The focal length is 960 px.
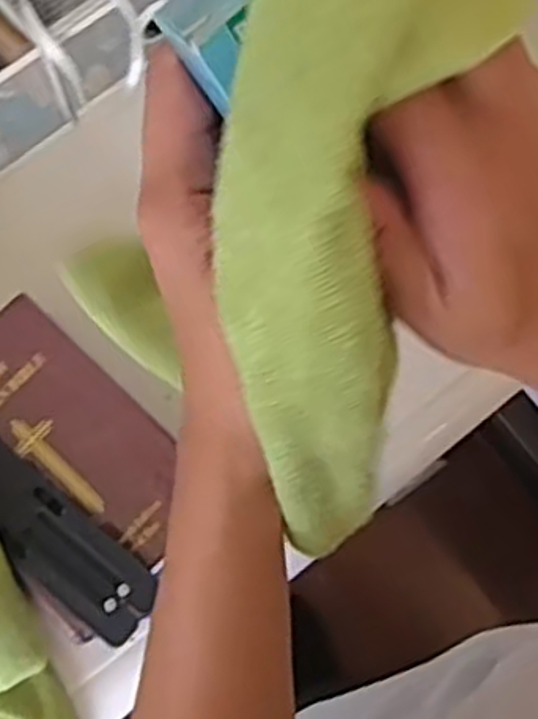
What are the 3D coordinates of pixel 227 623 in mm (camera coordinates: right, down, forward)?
(-14, 90, 322)

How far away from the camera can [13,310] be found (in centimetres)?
57.3

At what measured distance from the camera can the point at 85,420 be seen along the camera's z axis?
56.0cm

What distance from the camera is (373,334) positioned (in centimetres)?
25.5

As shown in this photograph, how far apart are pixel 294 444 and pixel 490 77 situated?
0.373 ft

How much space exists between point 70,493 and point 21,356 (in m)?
0.09

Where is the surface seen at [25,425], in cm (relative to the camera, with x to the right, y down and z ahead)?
(-14.0, 3.9, 55.1)

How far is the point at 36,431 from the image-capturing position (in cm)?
54.9

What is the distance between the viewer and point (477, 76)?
0.816ft

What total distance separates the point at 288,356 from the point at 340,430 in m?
0.04

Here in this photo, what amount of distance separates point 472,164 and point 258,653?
0.18 metres

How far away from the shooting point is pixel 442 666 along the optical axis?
456 millimetres

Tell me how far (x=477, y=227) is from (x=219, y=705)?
0.613 feet

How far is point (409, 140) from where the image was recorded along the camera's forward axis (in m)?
0.25

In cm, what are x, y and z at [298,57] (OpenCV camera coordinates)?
(0.6, -6.5, 21.2)

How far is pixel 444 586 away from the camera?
1.31 m

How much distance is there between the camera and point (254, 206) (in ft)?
0.75
